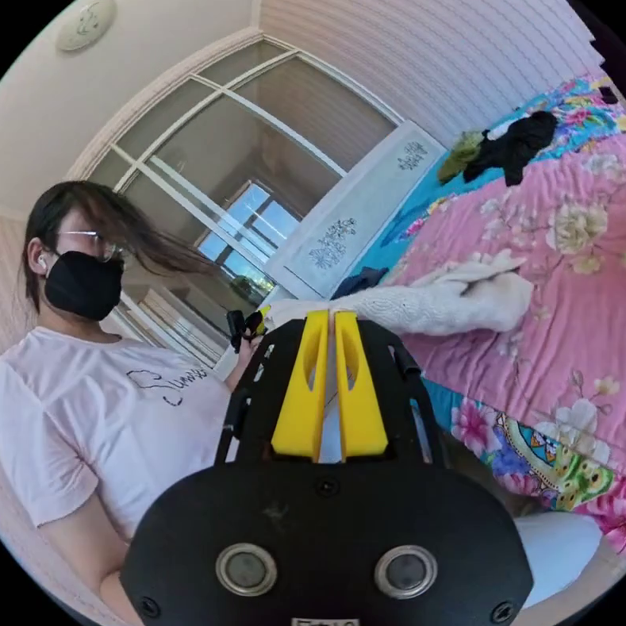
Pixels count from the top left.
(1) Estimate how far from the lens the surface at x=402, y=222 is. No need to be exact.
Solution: 1.6 m
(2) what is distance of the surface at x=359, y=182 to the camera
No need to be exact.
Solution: 1.7 m
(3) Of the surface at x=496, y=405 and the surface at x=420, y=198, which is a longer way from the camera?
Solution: the surface at x=420, y=198
